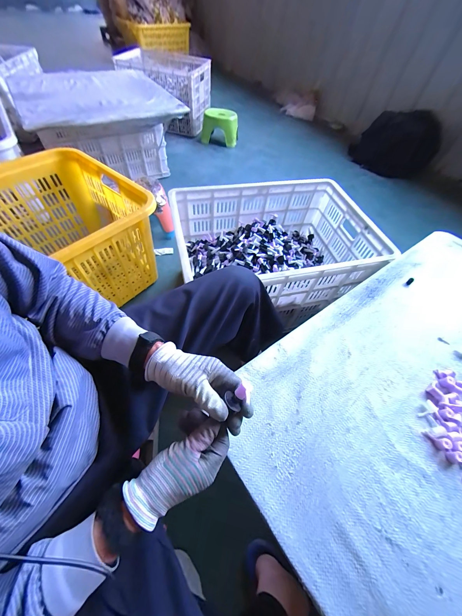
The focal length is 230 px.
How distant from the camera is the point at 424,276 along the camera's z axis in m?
0.64

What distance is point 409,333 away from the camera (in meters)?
0.54

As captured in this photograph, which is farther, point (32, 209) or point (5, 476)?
point (32, 209)

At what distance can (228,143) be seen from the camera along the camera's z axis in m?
1.76

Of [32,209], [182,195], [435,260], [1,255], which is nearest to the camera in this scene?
[1,255]

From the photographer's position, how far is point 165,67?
176.7 cm

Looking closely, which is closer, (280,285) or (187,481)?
(187,481)

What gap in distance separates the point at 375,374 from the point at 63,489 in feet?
1.77

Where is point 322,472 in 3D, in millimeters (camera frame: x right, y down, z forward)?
(148, 266, 369)

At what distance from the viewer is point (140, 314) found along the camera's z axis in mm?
448

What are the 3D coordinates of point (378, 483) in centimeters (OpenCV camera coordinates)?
(23.7, 28.2, 36.6)

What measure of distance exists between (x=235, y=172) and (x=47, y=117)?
1.11 m

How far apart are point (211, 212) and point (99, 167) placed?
462mm

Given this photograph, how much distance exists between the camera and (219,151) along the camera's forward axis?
1880 mm

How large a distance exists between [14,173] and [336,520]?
1413 mm

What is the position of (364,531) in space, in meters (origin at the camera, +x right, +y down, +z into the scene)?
(0.194, 0.325, 0.332)

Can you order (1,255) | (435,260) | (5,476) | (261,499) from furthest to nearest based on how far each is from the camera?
(435,260) > (261,499) > (1,255) > (5,476)

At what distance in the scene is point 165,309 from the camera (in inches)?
17.81

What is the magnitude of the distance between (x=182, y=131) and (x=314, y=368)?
7.263 feet

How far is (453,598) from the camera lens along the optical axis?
302mm

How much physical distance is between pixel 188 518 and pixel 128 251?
87.4 cm

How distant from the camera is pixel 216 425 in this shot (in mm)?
315

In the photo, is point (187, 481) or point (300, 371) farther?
point (300, 371)
